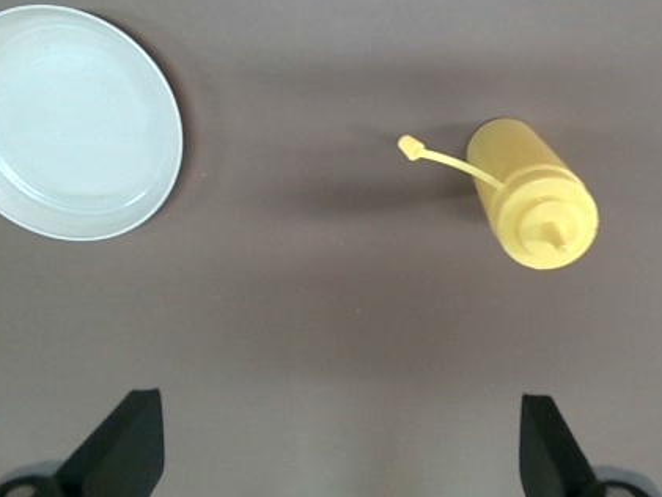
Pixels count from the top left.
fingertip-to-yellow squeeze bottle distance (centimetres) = 22.8
